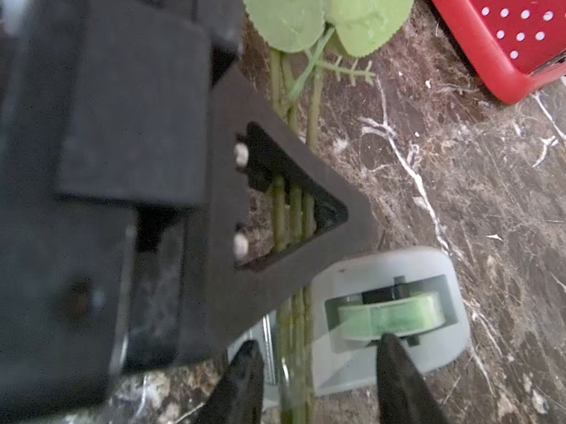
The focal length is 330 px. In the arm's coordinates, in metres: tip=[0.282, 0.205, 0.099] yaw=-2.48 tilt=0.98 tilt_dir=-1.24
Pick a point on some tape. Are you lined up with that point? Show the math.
Tape: at (410, 262)
Going straight down, the gripper lands at: (313, 352)
Gap right in the picture ≈ 0.070 m
Gap up in the picture ≈ 0.036 m
Picture right, in the arm's axes = (cos(yaw), sin(yaw)) = (cos(-2.48), sin(-2.48)) = (-0.789, -0.614)
Picture up, in the arm's axes = (-sin(yaw), cos(yaw)) = (0.614, -0.789)
Move = gap right · picture right + gap up · picture up = 0.070 · (-0.789, -0.614) + 0.036 · (0.614, -0.789) = (-0.033, -0.071) m
Target = tip + move = (0.282, 0.205) + (-0.033, -0.071) = (0.249, 0.134) m
Distance to move = √((-0.033)² + (-0.071)²) = 0.078 m
Lined up (within 0.02 m)? 0.078 ≥ 0.02, so no
